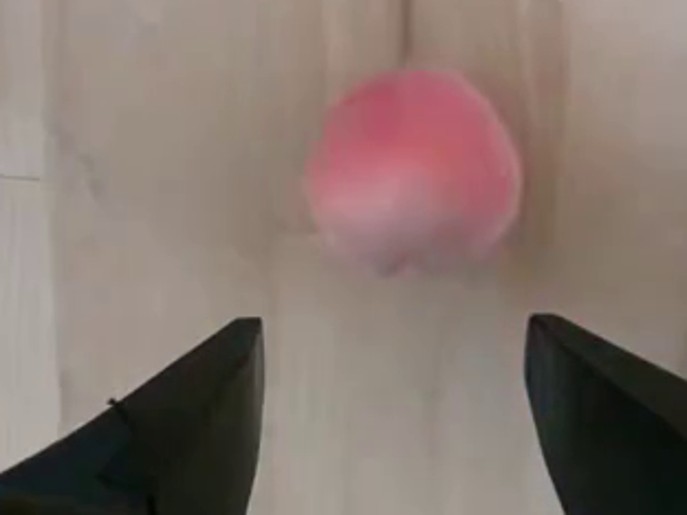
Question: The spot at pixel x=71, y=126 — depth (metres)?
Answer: 0.129 m

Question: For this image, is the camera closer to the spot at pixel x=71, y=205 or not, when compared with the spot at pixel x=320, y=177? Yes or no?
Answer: no

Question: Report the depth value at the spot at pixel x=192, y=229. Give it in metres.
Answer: 0.129 m

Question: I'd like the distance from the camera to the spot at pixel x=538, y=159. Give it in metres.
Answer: 0.113 m

